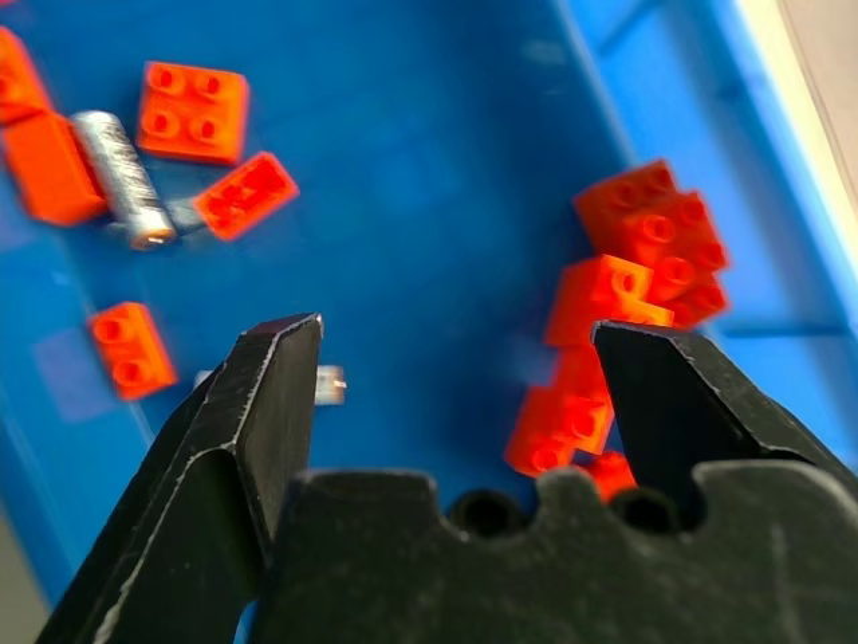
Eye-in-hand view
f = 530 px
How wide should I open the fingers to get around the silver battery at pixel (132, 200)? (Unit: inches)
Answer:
0.5 inches.
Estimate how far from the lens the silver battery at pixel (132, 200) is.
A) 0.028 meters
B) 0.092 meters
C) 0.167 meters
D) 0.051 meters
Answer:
C)
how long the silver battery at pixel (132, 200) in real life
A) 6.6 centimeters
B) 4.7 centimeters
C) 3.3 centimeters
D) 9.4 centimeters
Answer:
B)
